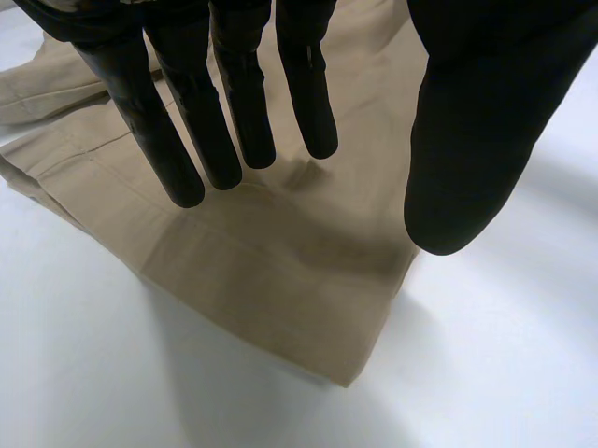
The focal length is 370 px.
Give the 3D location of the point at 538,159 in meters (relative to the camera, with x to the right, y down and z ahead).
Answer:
(0.162, -0.046, 0.247)

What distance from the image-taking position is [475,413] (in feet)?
0.528

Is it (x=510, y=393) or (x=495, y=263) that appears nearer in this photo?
(x=510, y=393)

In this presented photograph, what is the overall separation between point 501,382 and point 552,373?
0.084ft

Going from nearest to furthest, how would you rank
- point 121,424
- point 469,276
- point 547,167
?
1. point 121,424
2. point 469,276
3. point 547,167

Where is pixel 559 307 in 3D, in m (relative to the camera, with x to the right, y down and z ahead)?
(0.134, 0.042, 0.188)

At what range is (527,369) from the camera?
171 millimetres

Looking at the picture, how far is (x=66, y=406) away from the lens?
0.169 metres

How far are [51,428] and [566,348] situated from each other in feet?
0.802

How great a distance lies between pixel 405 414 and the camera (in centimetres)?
16.1

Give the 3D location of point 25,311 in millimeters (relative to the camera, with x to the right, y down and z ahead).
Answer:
(-147, 45, 195)

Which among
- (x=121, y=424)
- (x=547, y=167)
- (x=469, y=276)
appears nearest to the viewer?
(x=121, y=424)

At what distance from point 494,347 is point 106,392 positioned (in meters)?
0.188

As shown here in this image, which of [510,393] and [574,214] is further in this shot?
[574,214]

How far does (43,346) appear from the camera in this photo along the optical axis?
18.4cm

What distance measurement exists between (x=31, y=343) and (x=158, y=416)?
0.080 metres

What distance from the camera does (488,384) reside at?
0.551 ft

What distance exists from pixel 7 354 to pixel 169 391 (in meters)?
0.087

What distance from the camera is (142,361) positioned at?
18.0 centimetres

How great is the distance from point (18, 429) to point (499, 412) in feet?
0.707

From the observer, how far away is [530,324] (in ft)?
0.602

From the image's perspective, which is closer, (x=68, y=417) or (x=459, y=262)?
(x=68, y=417)

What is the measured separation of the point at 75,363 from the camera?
180 millimetres
